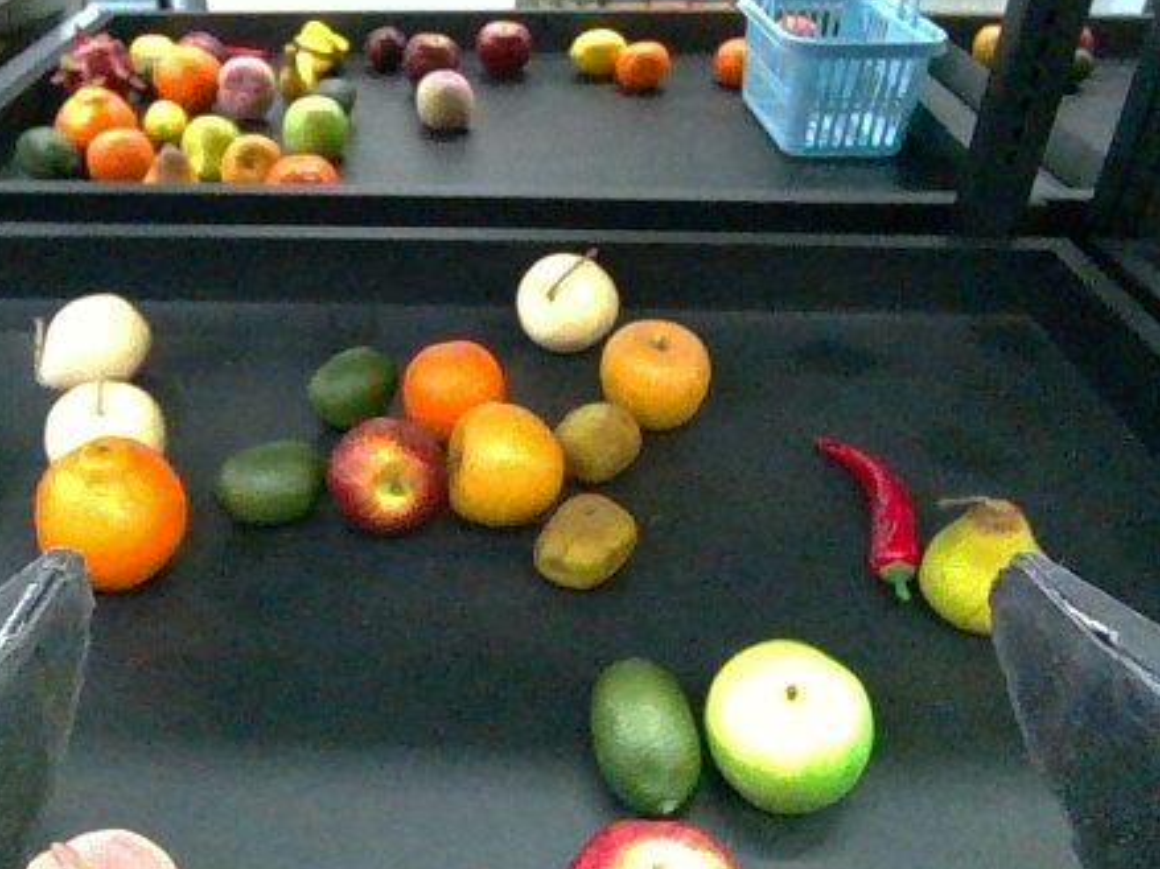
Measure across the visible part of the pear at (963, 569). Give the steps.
Actual size ≈ 8.3 cm
Opposite edges: (936, 611), (1008, 503)
Size in pixels = sqrt((1008 - 936)^2 + (611 - 503)^2) = 130 px
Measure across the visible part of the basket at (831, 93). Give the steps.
Actual size ≈ 27.6 cm
Opposite edges: (749, 46), (944, 46)
Size in pixels = 944 - 749 = 195 px
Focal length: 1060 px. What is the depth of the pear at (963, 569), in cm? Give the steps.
Distance = focal length * actual size / size in pixels = 1060 * 8.3 / 130 = 67.7 cm
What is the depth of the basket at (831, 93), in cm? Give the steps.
Distance = focal length * actual size / size in pixels = 1060 * 27.6 / 195 = 150.0 cm
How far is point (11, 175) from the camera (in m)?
1.403
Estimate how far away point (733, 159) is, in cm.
144.9
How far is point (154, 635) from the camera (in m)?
0.676
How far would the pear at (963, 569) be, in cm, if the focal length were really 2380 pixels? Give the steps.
Distance = focal length * actual size / size in pixels = 2380 * 8.3 / 130 = 152.0 cm
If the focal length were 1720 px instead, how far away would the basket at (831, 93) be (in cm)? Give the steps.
Distance = focal length * actual size / size in pixels = 1720 * 27.6 / 195 = 243.4 cm
